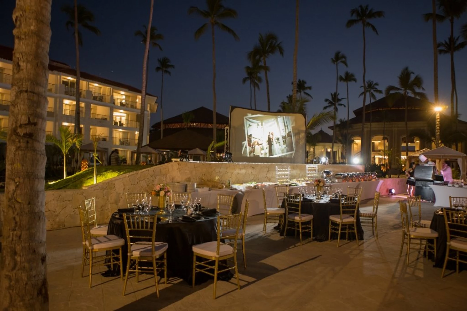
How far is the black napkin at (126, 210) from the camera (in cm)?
548.4
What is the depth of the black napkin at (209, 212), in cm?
544.9
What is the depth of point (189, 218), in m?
4.895
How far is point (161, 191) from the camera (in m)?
5.688
